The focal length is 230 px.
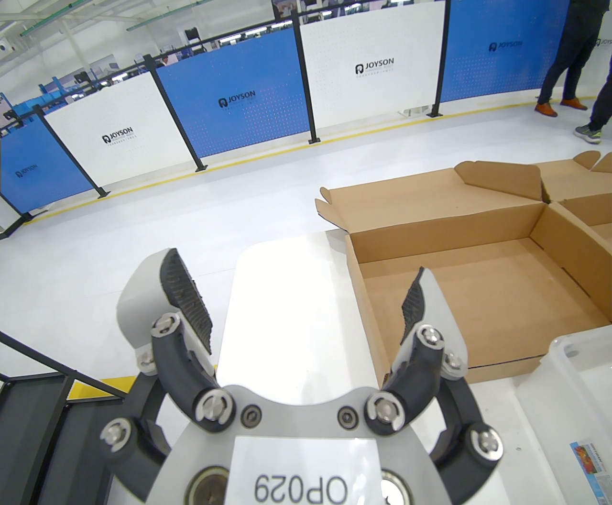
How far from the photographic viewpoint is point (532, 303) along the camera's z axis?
0.946ft

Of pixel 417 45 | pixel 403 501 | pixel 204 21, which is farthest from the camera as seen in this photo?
pixel 204 21

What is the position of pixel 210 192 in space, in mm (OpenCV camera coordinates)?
(-853, -634, 2241)

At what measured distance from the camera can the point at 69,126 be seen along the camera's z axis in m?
2.183

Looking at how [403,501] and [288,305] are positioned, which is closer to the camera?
[403,501]

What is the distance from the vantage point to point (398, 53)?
7.047ft

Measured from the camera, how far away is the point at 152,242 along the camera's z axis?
1.824 meters

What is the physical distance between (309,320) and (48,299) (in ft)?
7.452

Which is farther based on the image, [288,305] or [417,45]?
[417,45]

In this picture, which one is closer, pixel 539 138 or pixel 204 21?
pixel 539 138

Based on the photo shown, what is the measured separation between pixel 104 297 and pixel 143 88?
2.022 metres

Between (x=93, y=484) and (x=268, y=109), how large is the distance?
2.998 meters

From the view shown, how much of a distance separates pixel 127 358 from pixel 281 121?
2591mm

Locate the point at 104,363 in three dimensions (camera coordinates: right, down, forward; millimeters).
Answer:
(-1019, 562, 1149)

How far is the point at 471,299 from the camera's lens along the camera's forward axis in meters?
0.311

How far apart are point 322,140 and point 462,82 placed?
1624 mm

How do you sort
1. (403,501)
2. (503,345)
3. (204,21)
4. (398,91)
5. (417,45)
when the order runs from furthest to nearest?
(204,21) > (398,91) > (417,45) > (503,345) > (403,501)

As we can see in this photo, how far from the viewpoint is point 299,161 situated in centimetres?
234.2

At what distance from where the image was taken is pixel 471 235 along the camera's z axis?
372 millimetres

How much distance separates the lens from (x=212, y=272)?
58.34 inches

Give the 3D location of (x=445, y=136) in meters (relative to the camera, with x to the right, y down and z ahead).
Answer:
(1.430, -1.161, 2.125)

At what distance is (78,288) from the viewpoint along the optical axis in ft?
5.272

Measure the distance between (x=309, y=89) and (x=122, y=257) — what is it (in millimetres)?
2399
